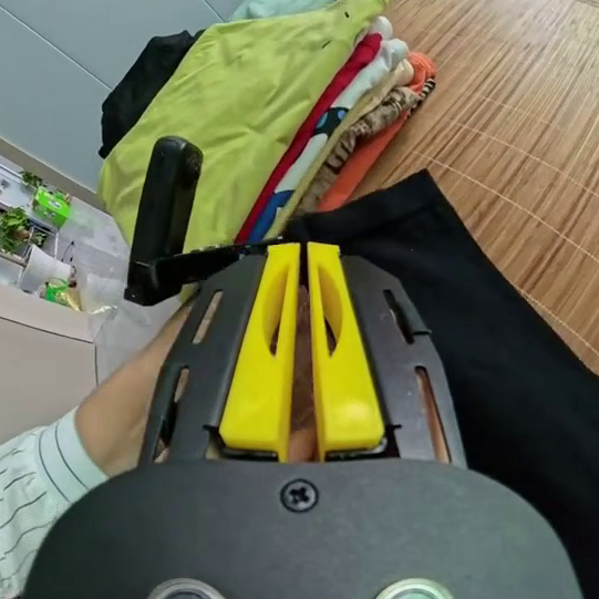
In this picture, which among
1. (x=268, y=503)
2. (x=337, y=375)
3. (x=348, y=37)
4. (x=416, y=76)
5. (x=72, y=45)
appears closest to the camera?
(x=268, y=503)

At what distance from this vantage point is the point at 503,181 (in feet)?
1.006

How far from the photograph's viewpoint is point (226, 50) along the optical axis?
40.8 cm

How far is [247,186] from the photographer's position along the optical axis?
12.85 inches

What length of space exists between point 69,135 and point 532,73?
6.239 ft

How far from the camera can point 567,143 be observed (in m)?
0.265

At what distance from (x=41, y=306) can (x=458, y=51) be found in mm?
3021

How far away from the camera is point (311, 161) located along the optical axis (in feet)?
1.089

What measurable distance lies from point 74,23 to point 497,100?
5.716ft

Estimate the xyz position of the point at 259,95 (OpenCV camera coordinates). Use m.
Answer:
(-0.054, -0.264, 0.347)

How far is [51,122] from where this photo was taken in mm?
1116

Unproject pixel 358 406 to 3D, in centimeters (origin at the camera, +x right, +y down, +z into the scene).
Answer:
(1.3, 2.5, 6.9)

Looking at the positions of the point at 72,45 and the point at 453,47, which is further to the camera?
the point at 72,45

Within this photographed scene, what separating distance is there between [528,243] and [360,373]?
0.319 m

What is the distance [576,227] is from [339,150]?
0.300m

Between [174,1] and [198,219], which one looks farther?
[174,1]

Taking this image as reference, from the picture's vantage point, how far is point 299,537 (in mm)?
44

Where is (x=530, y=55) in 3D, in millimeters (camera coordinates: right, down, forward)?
(368, -369, 301)

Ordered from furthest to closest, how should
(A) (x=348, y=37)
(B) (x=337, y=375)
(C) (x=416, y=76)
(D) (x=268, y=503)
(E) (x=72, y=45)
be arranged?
(E) (x=72, y=45), (C) (x=416, y=76), (A) (x=348, y=37), (B) (x=337, y=375), (D) (x=268, y=503)

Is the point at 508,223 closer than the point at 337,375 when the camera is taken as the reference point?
No

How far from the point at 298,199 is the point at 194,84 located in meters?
0.288

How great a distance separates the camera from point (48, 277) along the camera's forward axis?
251.4cm

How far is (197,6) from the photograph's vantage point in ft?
3.501
